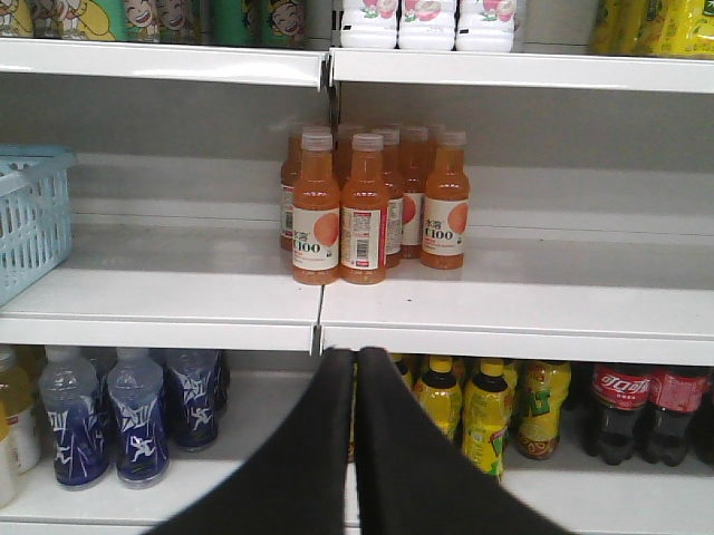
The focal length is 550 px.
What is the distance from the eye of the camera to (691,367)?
80.5 centimetres

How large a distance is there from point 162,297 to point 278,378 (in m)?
0.406

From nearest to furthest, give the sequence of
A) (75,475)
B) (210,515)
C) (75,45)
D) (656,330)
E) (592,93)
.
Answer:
(210,515)
(75,45)
(656,330)
(75,475)
(592,93)

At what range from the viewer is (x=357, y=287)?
728 mm

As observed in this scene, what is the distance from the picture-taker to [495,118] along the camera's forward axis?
888 millimetres

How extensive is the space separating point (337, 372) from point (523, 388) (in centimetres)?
79.0

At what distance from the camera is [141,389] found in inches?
28.89

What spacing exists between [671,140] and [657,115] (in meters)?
0.049

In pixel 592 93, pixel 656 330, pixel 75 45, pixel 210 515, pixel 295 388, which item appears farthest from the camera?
pixel 295 388

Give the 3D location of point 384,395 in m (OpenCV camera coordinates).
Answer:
(0.004, 0.025, 0.095)

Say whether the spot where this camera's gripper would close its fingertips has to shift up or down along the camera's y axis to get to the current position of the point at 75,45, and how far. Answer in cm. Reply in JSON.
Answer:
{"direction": "up", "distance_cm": 22.1}

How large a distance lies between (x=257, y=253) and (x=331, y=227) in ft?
0.560

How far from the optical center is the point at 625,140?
2.937 ft

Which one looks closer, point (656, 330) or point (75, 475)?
point (656, 330)

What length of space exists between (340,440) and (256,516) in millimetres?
22

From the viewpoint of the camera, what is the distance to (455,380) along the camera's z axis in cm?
74.5

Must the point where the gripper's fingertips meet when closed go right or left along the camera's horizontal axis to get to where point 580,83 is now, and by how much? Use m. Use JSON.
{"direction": "right", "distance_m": 0.208}

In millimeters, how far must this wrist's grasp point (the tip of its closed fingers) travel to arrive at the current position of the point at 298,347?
522

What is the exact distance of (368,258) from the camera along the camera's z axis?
723 mm

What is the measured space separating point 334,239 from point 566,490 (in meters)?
0.493

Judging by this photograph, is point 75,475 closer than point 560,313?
No

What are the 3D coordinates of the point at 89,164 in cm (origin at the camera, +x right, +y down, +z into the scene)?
(-43.8, -14.1, 90.8)

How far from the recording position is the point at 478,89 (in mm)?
873

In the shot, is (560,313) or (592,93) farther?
(592,93)

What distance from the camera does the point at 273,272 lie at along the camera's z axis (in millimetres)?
762

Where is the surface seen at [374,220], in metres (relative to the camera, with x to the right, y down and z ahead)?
(0.020, -0.039, 0.704)

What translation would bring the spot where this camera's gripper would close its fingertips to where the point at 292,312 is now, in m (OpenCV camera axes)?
(-0.078, 0.043, 0.534)
